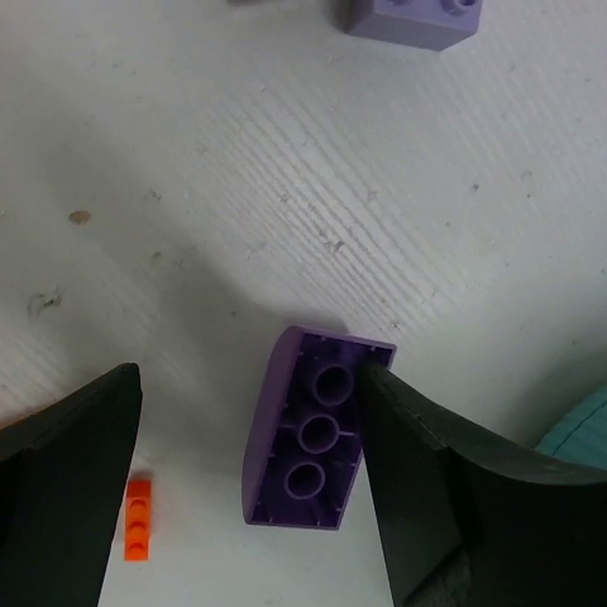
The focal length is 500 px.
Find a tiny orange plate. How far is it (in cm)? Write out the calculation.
Position in the image: (139, 519)
Opposite edges: (136, 561), (139, 481)
Span in the image = sqrt((139 - 136)**2 + (561 - 481)**2) = 80 px
Real span ~ 2.5 cm
Distance = focal length * real span / span in the image = 500 * 2.5 / 80 = 15.6 cm
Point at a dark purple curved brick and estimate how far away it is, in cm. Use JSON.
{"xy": [316, 438], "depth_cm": 15.3}
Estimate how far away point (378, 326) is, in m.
0.17
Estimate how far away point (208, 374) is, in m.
0.16
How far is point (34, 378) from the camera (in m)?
0.15
